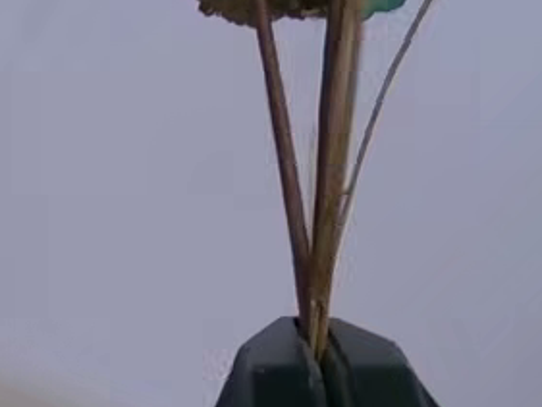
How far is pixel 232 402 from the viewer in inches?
3.07

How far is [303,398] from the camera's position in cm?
7.4

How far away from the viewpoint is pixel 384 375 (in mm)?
77

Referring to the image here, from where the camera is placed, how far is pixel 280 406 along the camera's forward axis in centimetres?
7.3
